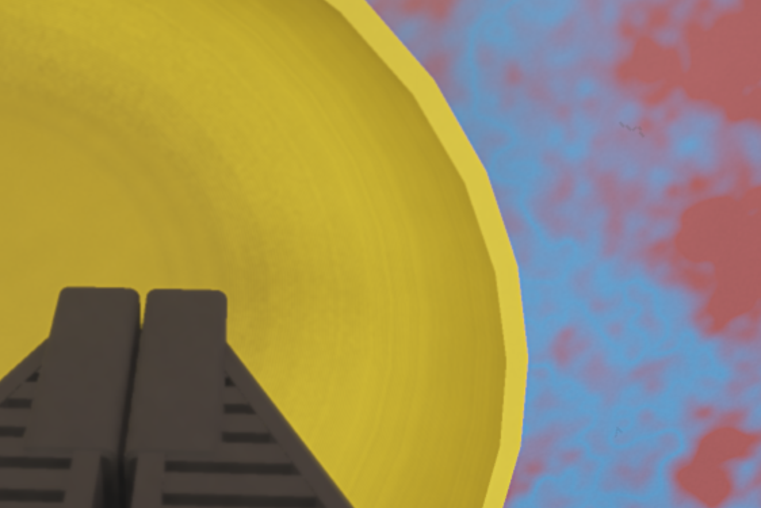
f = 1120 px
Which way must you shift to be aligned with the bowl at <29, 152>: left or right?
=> Left.
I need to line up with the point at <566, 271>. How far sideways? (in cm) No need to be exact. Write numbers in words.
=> Seven centimetres right.
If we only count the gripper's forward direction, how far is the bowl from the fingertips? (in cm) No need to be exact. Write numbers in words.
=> Six centimetres.
